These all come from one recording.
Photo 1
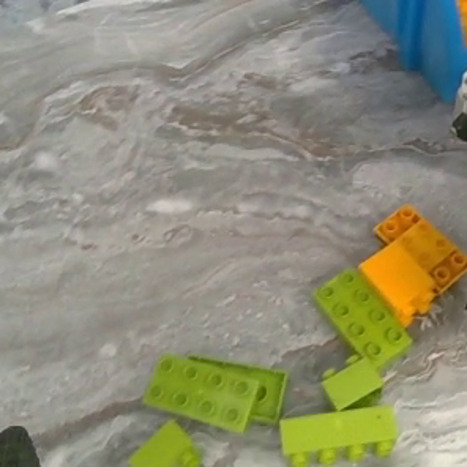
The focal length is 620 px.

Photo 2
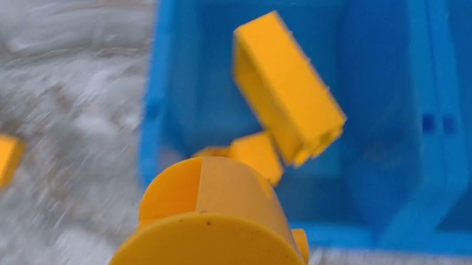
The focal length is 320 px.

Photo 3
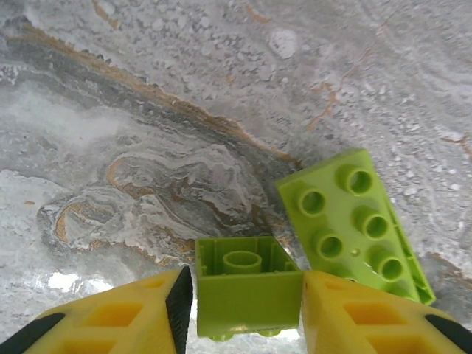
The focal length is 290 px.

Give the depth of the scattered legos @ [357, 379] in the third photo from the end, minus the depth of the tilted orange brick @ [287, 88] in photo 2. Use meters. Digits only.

0.138

